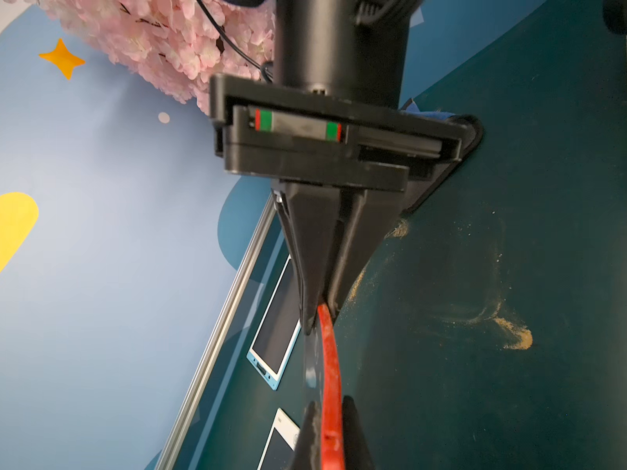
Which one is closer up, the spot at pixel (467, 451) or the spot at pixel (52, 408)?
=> the spot at pixel (467, 451)
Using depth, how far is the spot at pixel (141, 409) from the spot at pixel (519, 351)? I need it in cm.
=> about 70.7 centimeters
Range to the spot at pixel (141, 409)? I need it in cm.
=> about 56.8 centimeters
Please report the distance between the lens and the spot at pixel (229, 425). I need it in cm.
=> about 54.8 centimeters
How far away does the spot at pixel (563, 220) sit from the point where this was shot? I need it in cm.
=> about 22.9 centimeters
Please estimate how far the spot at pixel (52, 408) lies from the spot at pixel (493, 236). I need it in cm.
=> about 78.4 centimeters
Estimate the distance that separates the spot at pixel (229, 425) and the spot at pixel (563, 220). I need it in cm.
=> about 65.0 centimeters
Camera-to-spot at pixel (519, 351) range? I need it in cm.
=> about 21.0 centimeters
